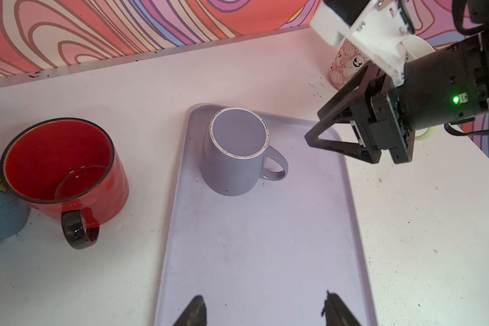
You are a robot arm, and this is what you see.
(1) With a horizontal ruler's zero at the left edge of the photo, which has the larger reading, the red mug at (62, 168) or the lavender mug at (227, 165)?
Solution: the lavender mug
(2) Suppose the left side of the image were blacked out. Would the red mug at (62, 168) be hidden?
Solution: yes
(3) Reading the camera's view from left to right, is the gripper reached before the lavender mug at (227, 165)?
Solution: no
